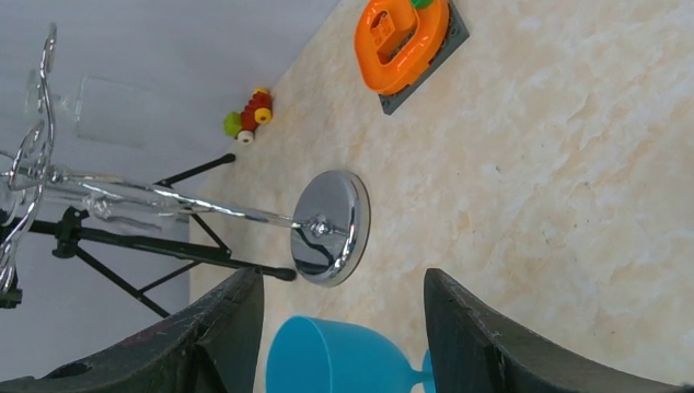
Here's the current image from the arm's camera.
Question: Depth reading at the rack at pixel (326, 228) (inches)?
Answer: 23 inches

Question: Depth reading at the spot at pixel (39, 305) (inches)?
Answer: 33 inches

Question: Depth reading at the spot at pixel (610, 92) (inches)?
Answer: 14 inches

Question: Depth reading at the spot at pixel (483, 74) (inches)?
Answer: 18 inches

